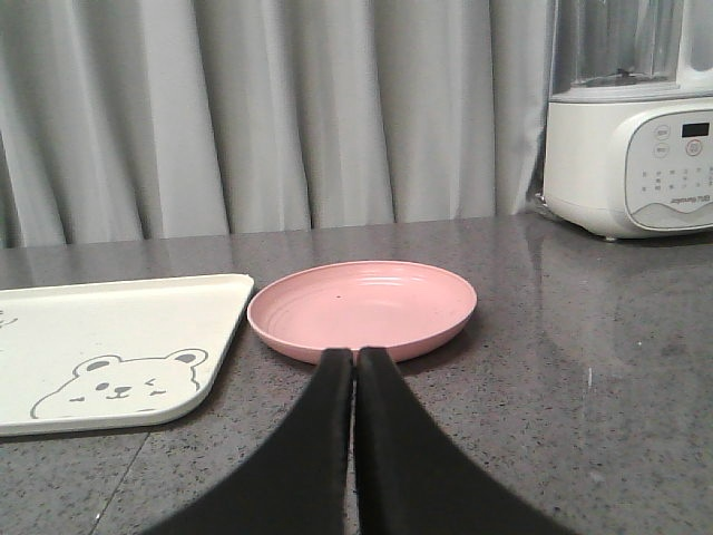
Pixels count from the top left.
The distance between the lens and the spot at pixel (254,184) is 34 in.
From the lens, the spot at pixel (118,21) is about 31 in away.
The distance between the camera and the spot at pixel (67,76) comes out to 32 in.
